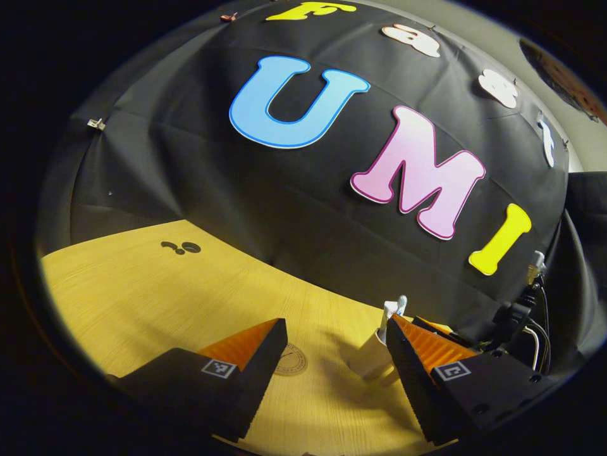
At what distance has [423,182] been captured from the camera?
0.442m

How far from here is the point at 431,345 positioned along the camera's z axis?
0.084 m

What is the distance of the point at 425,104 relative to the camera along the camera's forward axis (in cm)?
38.4

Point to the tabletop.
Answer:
(144, 291)

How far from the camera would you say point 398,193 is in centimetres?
45.7

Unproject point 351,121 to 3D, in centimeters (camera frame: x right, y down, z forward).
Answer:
(10.3, -29.3, 42.0)

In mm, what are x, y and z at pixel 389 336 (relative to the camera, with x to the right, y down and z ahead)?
(63, 97, 127)

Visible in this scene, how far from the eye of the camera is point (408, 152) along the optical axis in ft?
1.397

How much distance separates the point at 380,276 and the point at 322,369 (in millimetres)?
369

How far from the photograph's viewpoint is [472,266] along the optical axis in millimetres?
492

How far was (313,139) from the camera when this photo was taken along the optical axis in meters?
0.438

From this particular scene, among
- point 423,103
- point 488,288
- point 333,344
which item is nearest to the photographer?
point 333,344

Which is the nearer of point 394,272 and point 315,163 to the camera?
point 315,163

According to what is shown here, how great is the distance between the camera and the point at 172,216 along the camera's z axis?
22.08 inches

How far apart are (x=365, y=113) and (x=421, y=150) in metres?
0.180

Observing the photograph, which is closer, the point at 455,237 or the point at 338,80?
the point at 338,80

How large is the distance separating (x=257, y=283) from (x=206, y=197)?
307mm

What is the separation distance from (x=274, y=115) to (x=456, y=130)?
1.643 ft

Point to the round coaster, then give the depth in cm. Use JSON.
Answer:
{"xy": [290, 360], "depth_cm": 25.5}
